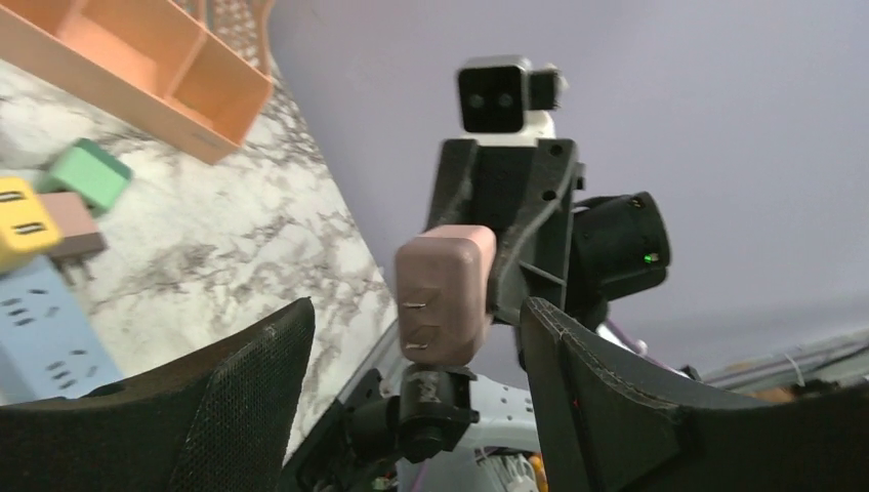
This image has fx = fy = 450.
To reach the yellow plug at pixel (x=31, y=236), the hand has to go left.
Judging by eye, the teal plug at pixel (x=88, y=173) is 31.3 cm from the camera.
I need to move sideways to line up with the teal plug at pixel (x=88, y=173), and the move is 24.1 cm left.
The along-axis distance from the fingertips to the yellow plug at pixel (x=31, y=236) works out to 7.0 cm.
